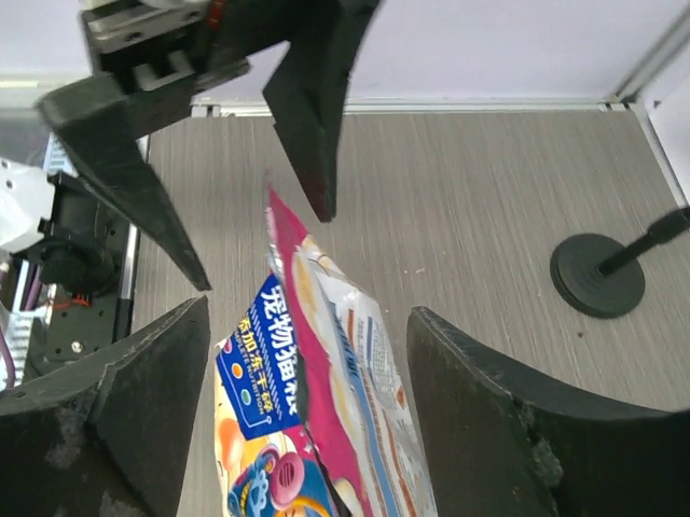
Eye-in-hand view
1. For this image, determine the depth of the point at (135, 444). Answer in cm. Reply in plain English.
Around 9.0 cm.
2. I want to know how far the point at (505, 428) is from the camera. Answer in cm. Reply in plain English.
Roughly 7.4 cm from the viewpoint.
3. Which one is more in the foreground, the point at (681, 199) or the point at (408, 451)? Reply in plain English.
The point at (408, 451) is nearer.
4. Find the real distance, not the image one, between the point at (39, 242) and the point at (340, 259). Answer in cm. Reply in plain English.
About 31.6 cm.
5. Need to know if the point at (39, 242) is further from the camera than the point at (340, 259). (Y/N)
N
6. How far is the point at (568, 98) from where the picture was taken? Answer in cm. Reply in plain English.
I'd estimate 75.6 cm.
